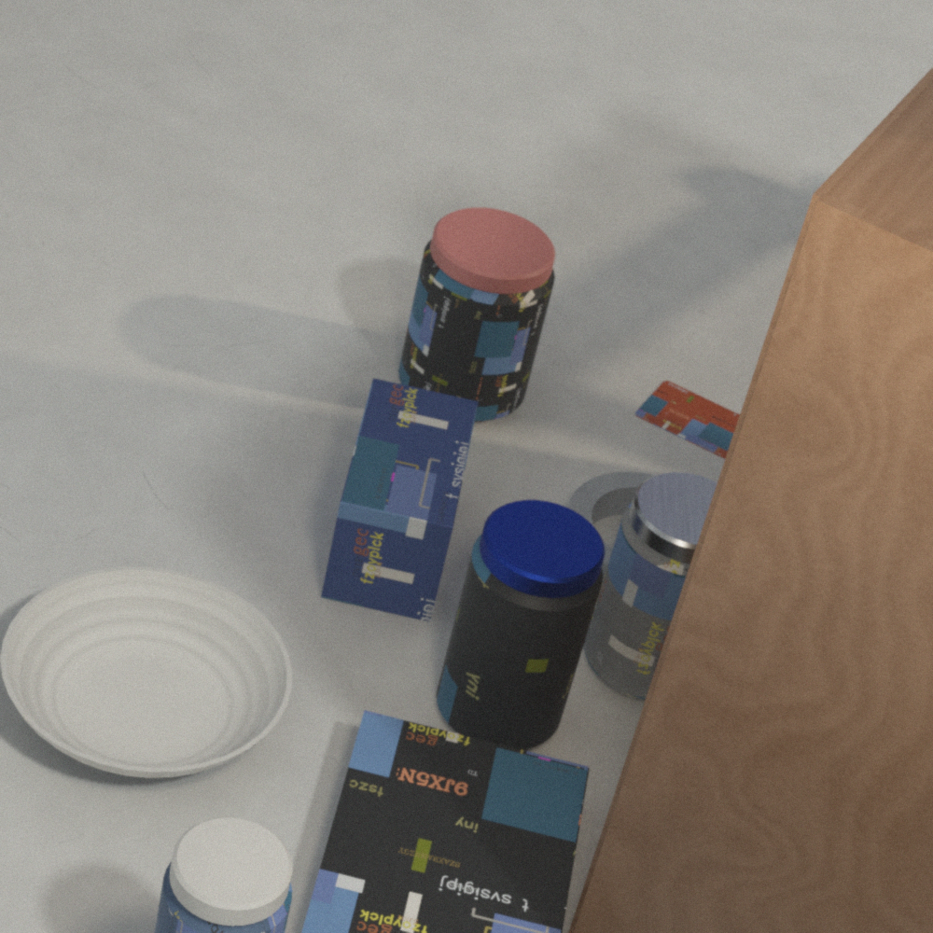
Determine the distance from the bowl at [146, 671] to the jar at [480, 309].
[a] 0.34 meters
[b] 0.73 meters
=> a
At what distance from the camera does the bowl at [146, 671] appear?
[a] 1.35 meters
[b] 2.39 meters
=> a
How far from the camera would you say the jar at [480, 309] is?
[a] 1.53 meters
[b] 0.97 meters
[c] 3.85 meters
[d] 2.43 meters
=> a
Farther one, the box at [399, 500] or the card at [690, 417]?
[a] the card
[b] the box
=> a
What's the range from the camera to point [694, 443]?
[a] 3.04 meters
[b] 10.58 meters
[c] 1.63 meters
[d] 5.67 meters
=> c
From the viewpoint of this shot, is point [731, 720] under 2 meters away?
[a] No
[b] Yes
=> b
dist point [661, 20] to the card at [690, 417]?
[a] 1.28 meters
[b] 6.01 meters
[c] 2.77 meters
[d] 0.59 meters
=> d
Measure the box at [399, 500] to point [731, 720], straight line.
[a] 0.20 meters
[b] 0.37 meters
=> b
